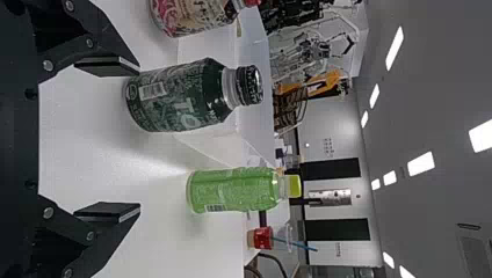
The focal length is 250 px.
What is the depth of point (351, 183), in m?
8.956
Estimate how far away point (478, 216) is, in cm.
300.4
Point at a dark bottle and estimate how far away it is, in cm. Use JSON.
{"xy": [180, 96], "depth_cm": 23.0}
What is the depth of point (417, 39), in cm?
416.1
